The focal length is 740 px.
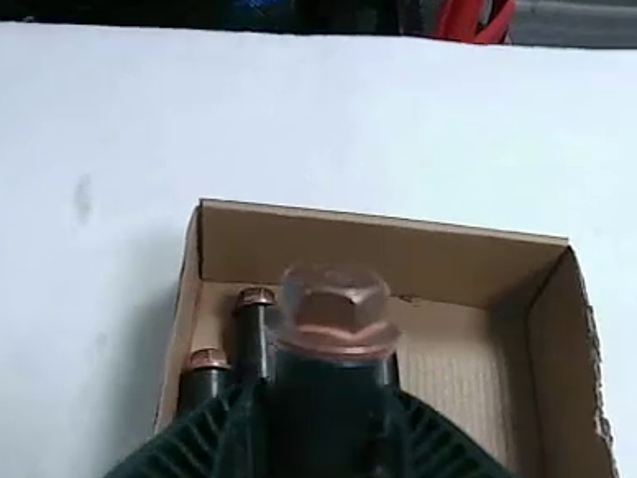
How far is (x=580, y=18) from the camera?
58.81 inches

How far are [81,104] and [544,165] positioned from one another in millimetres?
235

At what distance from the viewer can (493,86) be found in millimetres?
415

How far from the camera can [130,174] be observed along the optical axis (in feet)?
1.15

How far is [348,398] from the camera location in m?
0.12

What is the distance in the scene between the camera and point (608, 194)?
376 mm

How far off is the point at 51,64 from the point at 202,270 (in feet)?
0.50

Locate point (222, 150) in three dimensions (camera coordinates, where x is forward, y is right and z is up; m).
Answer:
(0.367, -0.047, 0.043)

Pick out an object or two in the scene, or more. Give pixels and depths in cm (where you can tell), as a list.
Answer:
- cardboard box (552, 380): 28.8 cm
- copper-coloured bolt (334, 316)

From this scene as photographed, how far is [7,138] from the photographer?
355 millimetres

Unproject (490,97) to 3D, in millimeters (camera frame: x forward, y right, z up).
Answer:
(409, 94, 77)

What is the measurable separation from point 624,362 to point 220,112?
0.23m

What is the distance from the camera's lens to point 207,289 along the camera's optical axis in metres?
0.32

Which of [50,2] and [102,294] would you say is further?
[50,2]

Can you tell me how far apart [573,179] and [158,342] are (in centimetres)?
22.1

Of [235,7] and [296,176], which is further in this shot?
[235,7]

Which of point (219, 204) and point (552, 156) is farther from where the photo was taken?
point (552, 156)

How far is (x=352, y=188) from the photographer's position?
1.189ft
